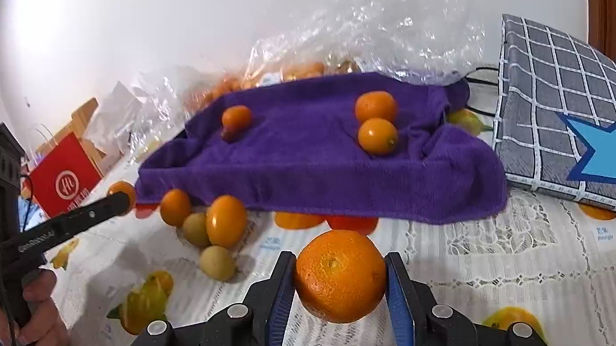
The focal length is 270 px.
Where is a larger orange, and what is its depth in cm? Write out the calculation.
Position in the image: (340, 280)
Opposite edges: (295, 276), (385, 276)
Span in the image = 385 − 295 = 90 px
Actual span ≈ 3.5 cm
Depth = focal length × actual span ÷ span in the image = 270 × 3.5 ÷ 90 = 10.5 cm
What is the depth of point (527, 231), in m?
0.15
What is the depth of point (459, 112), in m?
0.29
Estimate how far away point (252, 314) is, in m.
0.07
